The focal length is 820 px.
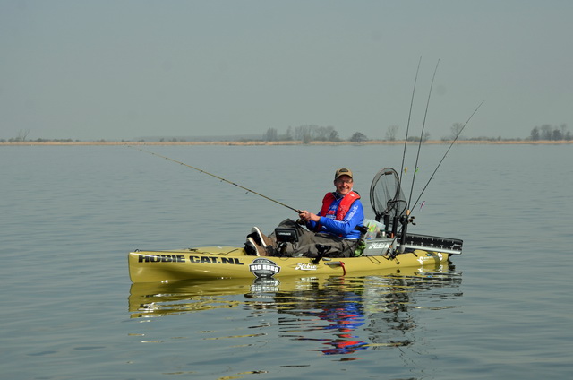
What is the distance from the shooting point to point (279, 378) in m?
8.22

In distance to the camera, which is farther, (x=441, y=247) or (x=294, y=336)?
(x=441, y=247)

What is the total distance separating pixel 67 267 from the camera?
15.6 m

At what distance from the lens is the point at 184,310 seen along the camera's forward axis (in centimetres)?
1156

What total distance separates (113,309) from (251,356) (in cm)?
346

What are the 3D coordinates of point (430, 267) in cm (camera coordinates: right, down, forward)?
(276, 149, 1566)

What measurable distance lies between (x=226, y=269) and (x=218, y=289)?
0.62 m

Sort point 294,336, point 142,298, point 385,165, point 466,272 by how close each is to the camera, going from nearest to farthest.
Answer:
1. point 294,336
2. point 142,298
3. point 466,272
4. point 385,165

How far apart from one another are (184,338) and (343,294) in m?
3.54

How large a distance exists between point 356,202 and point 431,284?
6.21 feet

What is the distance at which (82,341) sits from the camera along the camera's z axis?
9781mm

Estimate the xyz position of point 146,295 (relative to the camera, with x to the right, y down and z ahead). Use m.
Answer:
(-2.19, 1.64, 12.76)

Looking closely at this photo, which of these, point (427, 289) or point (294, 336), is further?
point (427, 289)

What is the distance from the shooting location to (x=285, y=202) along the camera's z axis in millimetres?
29000

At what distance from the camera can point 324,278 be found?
46.1ft

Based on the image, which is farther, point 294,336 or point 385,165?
point 385,165

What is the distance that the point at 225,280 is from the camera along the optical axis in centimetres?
1379

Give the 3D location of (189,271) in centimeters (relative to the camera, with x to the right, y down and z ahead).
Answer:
(-161, 134, 1352)

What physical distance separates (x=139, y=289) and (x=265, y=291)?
205 centimetres

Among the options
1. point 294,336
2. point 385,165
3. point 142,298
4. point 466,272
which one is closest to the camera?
point 294,336

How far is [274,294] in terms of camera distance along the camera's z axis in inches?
502

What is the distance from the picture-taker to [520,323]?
34.8 ft

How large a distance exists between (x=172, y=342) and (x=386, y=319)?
296cm
